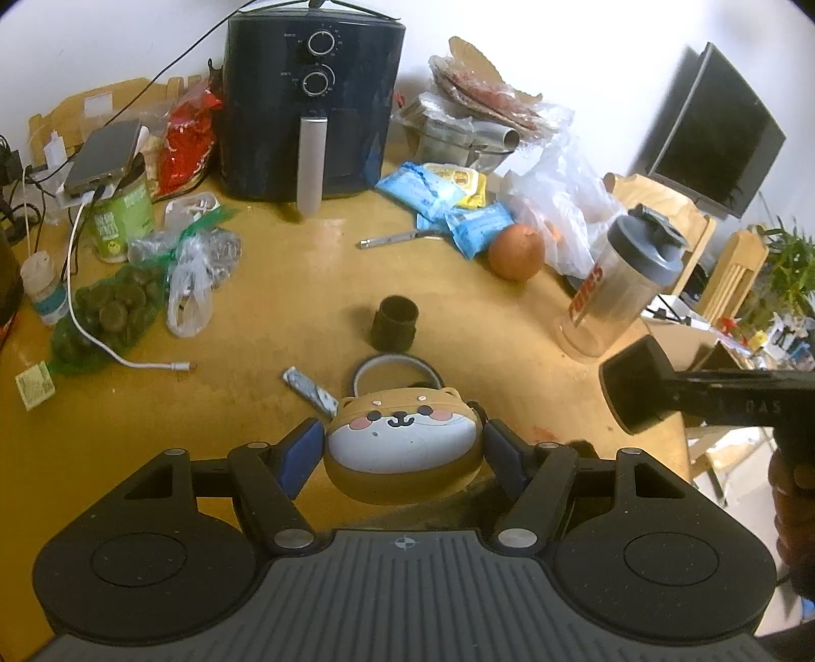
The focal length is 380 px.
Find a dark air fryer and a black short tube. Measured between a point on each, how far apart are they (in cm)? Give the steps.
Dark air fryer: at (311, 102), depth ~ 40.0 cm
Black short tube: at (395, 326), depth ~ 35.4 cm
Difference across the image ~ 30.7 cm
Depth difference = 40.0 - 35.4 = 4.6 cm
Straight-line distance = sqrt(difference across the image**2 + depth difference**2) = sqrt(30.7**2 + 4.6**2) = 31.0 cm
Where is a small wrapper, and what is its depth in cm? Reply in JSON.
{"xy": [308, 390], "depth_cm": 32.9}
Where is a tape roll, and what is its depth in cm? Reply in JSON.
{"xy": [392, 369], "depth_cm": 37.3}
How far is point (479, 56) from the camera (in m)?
0.462
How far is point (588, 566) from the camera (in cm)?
4.9
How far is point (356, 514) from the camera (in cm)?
27.9
